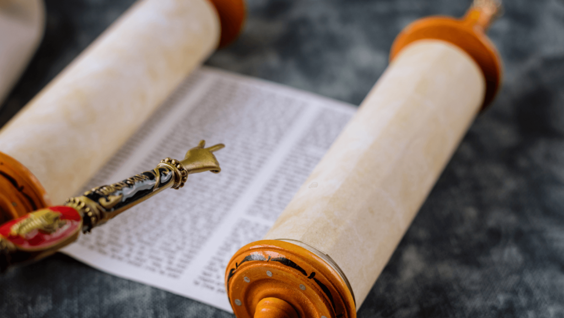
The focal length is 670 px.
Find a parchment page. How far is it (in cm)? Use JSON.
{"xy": [211, 201], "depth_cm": 38.8}
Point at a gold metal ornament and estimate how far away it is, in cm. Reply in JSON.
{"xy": [142, 185], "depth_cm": 28.4}
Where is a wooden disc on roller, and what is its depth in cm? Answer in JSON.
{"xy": [462, 39], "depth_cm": 41.5}
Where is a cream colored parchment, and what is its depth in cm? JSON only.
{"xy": [386, 160], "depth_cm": 34.3}
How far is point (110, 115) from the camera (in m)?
0.379
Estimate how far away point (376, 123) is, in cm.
36.1
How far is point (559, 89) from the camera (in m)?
0.472
